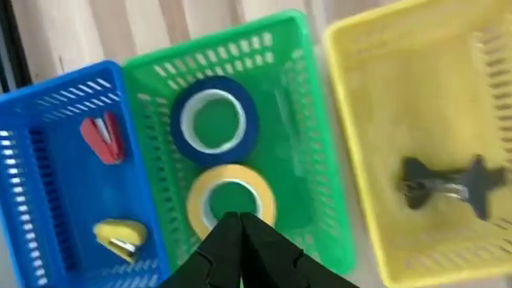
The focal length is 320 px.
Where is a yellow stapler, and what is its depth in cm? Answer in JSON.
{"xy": [121, 238], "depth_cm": 24.2}
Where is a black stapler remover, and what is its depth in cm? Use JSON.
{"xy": [450, 183], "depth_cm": 17.7}
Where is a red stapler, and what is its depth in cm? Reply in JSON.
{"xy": [103, 138], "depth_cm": 24.0}
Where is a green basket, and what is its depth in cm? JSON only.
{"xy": [314, 146], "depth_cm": 20.0}
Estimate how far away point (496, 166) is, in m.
0.204
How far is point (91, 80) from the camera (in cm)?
20.3
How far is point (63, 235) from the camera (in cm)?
25.8
